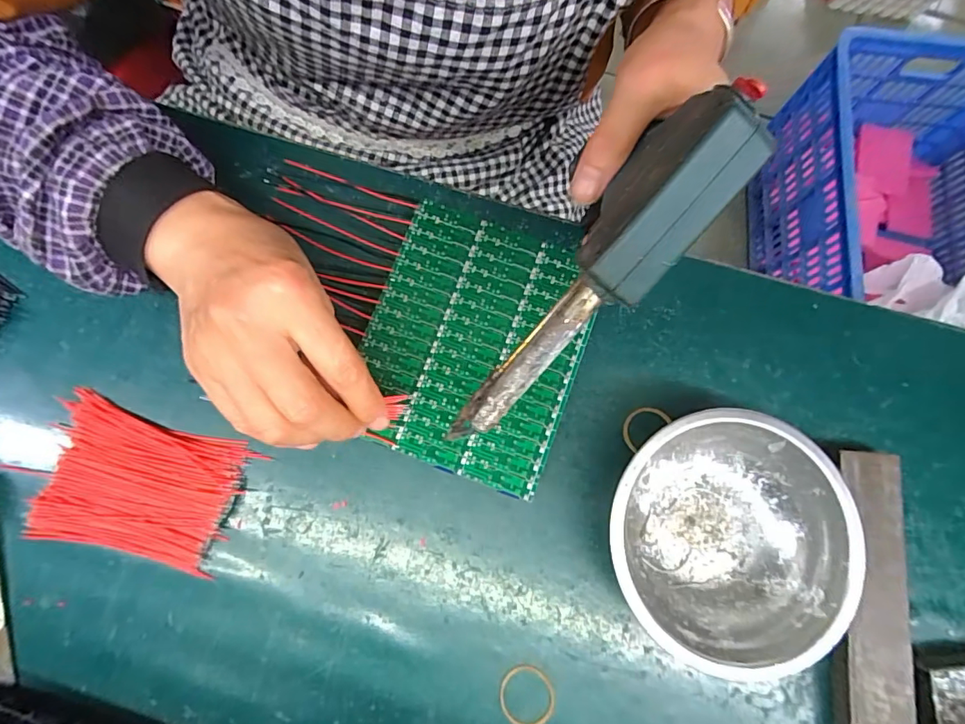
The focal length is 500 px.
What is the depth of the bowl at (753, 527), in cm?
27.2
